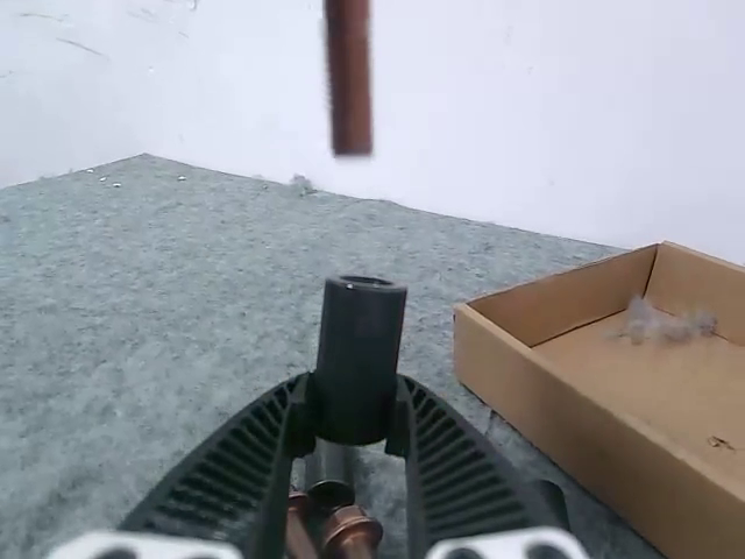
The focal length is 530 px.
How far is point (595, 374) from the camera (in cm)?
27.6
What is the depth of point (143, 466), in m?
0.230
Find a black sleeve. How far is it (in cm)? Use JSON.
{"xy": [359, 349], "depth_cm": 11.9}
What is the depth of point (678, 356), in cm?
28.6
